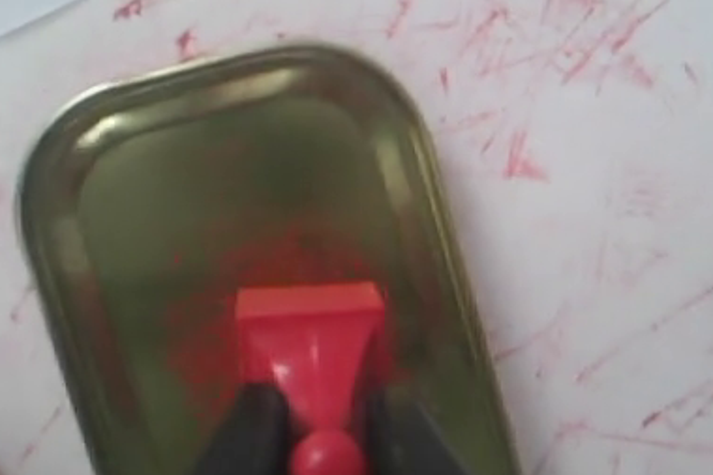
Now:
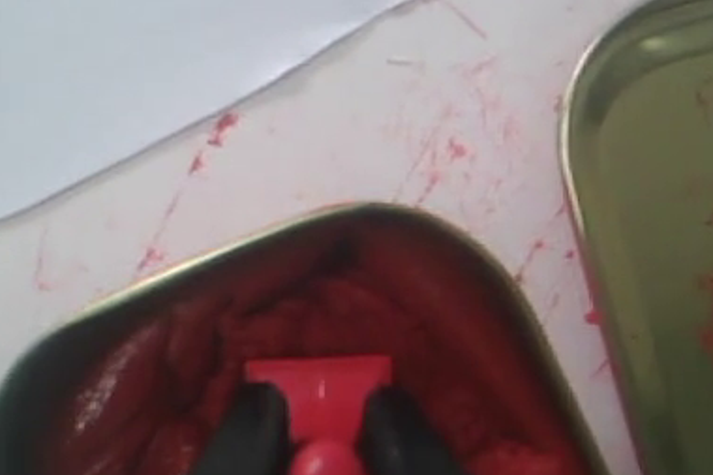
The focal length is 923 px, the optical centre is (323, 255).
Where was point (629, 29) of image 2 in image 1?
[84, 114]
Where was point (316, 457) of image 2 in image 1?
moved
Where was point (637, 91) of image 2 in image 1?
[107, 161]
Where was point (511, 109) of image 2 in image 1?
[0, 179]
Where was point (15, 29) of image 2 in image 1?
out of view
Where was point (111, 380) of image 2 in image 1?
out of view
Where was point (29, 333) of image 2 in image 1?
out of view
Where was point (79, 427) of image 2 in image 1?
out of view
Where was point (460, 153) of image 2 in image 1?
out of view
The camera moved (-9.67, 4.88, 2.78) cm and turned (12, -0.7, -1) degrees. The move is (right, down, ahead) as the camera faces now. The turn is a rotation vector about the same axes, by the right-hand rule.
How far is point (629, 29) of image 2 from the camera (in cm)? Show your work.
Match in image 1: (84, 114)
Lens distortion: small
Corrected for the turn = (84, 114) rotated by (-12, 0.7, 1) degrees = (99, 305)
Shift in x = 99 - 629 = -530 px
Pixels from centre = 99 - 323 = -224 px
Depth = (focal length * move right - pixels from centre * move ahead) / shift = (923 * (-9.67) - (-224) * 2.78) / (-530) = (-8925.41 - (-622.72)) / (-530) = -8302.69 / (-530) = 15.7 cm
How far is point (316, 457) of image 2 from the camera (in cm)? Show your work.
Match in image 1: it moved, so can't triangulate
Depth ≈ 10.1 cm
